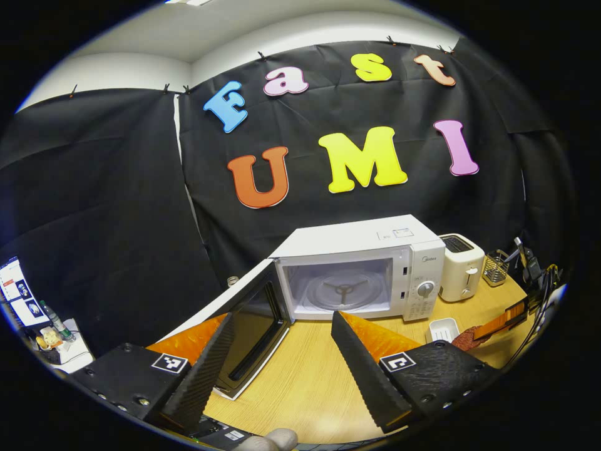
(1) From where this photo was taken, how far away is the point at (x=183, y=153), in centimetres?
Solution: 85.8
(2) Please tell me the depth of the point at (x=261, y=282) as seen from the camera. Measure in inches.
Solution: 15.7
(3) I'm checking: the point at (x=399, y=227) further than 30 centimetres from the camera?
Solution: yep
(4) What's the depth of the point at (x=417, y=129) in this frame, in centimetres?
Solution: 65.3
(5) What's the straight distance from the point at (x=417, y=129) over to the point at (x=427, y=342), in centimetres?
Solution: 85.5
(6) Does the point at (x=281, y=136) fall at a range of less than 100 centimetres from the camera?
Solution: yep
